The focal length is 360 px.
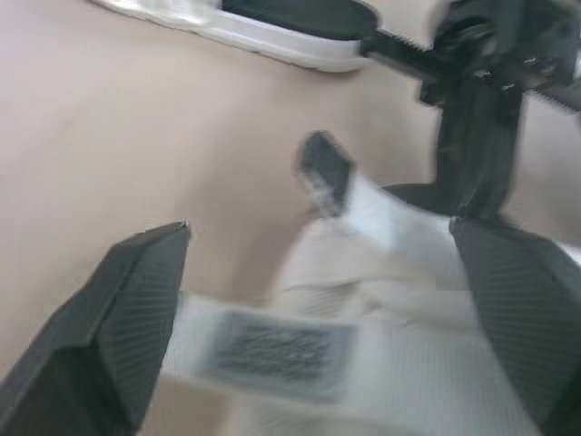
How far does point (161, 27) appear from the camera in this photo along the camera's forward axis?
0.265 meters

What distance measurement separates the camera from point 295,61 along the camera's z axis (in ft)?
0.812

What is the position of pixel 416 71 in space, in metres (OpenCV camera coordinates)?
(0.061, -0.072, 0.176)

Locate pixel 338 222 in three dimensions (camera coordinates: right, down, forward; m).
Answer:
(0.018, 0.002, 0.137)

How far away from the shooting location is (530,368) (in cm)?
6.8

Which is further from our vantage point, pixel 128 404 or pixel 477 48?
pixel 477 48

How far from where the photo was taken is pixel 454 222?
9.9 cm

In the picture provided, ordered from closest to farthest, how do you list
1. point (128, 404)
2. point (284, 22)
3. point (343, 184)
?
point (128, 404) → point (343, 184) → point (284, 22)

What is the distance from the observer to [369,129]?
220 millimetres

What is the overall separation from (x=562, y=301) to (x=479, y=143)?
10.9 cm

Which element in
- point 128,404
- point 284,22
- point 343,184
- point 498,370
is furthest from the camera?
point 284,22

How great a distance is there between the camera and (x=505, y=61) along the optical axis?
0.469 feet

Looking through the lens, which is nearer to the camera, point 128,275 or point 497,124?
point 128,275

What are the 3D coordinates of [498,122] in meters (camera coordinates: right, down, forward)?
(0.090, -0.041, 0.155)

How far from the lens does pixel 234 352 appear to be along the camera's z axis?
0.284 ft

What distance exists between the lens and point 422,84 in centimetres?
19.3

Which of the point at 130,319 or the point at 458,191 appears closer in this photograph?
the point at 130,319

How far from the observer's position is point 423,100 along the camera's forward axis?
200 millimetres

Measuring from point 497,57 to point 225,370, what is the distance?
15.3 cm

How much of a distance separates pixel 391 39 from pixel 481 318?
0.139m

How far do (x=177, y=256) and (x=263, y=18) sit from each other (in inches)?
7.99

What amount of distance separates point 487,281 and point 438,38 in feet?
0.475

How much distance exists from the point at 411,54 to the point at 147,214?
0.146m
